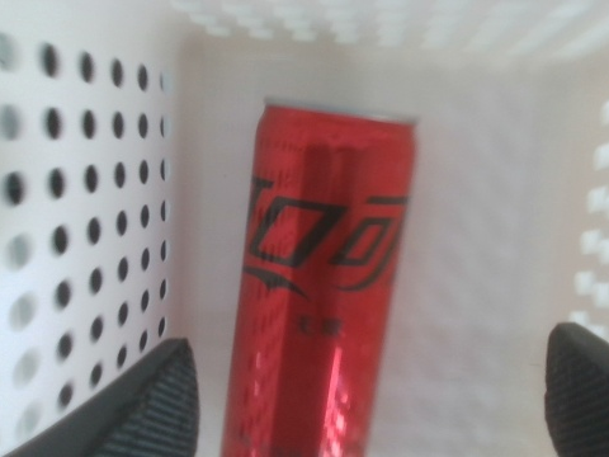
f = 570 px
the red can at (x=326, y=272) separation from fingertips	3.0in
